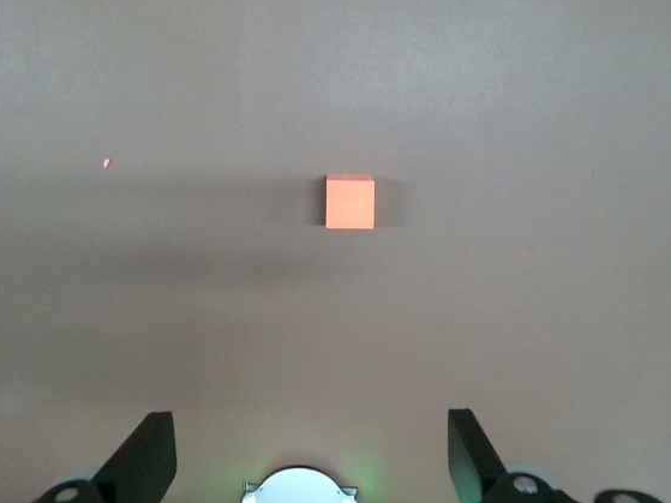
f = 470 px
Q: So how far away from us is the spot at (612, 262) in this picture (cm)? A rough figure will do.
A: Around 65 centimetres.
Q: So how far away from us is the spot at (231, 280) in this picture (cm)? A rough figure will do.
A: Around 67 centimetres.
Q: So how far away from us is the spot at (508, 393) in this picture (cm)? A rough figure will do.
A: Around 72 centimetres.
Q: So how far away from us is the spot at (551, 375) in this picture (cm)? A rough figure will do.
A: Around 71 centimetres.
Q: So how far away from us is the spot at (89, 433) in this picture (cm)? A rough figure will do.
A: Around 75 centimetres.
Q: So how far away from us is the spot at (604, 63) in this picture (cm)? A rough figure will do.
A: Around 58 centimetres.
